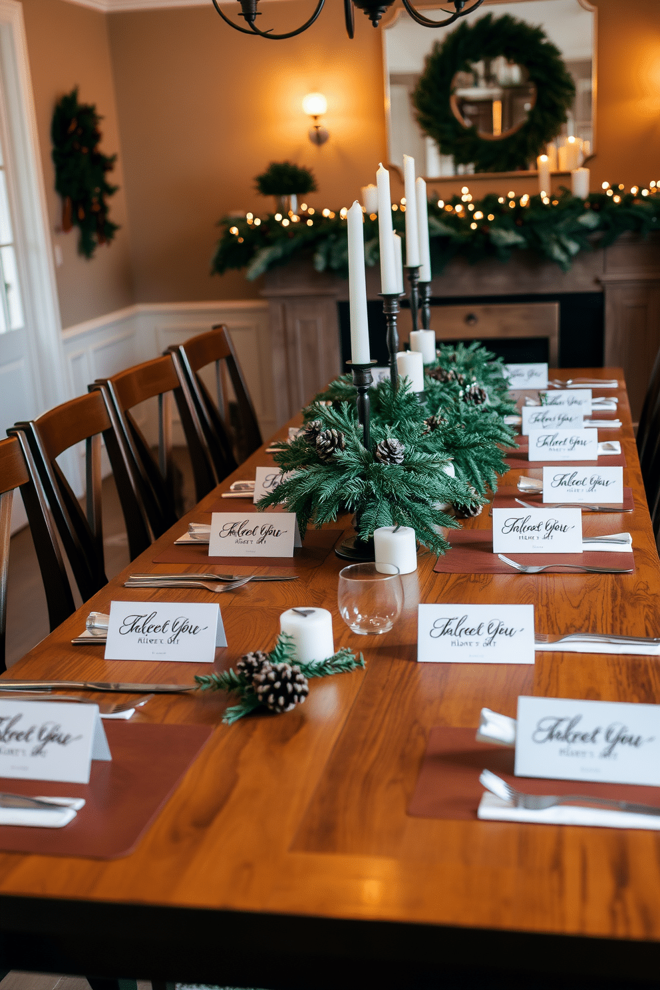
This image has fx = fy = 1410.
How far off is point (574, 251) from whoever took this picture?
From the lens, point (574, 251) is about 4.56 meters away.
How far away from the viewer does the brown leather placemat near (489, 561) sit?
In camera coordinates, the brown leather placemat near (489, 561) has a depth of 2.10 meters.
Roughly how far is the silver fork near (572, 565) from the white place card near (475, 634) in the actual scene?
The distance from the silver fork near (572, 565) to the white place card near (475, 634) is 0.32 meters.
